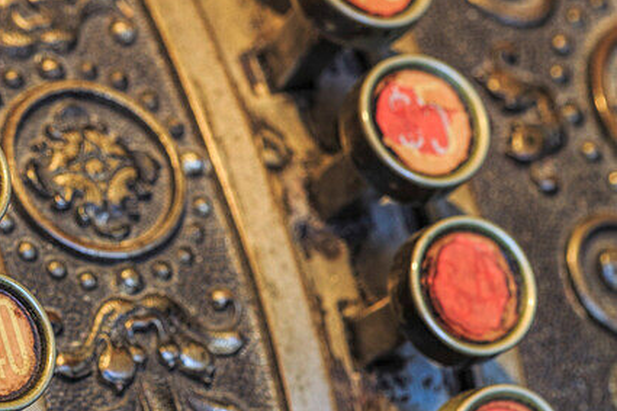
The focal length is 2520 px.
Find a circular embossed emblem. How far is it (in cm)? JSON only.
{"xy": [93, 170], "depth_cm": 36.0}
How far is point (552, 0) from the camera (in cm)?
39.8
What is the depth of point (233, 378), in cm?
35.5
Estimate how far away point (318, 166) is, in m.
0.370
